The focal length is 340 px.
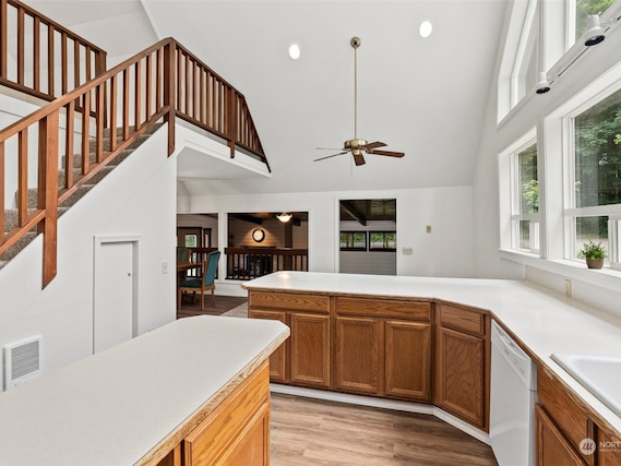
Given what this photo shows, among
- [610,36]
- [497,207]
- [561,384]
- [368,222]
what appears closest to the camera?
[561,384]

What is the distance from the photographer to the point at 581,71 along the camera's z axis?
6.64 ft

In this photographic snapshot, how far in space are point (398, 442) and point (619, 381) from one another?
57.7 inches

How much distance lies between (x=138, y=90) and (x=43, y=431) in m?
2.76

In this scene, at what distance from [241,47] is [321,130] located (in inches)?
56.6

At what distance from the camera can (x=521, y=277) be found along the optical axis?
3.17 metres

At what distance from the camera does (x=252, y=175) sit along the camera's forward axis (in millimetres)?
5400

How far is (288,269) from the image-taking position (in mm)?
6833

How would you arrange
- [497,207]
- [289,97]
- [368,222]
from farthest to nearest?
[368,222] > [289,97] > [497,207]

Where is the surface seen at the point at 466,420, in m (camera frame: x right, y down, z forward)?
(1.08, 1.29, 2.33)

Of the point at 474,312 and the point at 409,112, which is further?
the point at 409,112

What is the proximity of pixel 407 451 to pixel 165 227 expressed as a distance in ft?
8.72

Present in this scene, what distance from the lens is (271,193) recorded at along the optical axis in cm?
622

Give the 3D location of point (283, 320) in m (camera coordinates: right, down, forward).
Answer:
(-0.23, 0.75, 2.90)

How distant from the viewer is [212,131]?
12.9 ft

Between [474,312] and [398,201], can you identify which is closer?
[474,312]

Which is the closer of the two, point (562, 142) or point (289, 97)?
point (562, 142)

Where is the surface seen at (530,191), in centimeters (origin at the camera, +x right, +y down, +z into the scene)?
(207, -39, 316)

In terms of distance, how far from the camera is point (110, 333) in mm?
2635

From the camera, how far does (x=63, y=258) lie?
213 cm

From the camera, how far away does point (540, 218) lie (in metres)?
2.58

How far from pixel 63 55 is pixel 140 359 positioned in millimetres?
3250

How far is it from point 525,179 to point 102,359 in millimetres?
3668
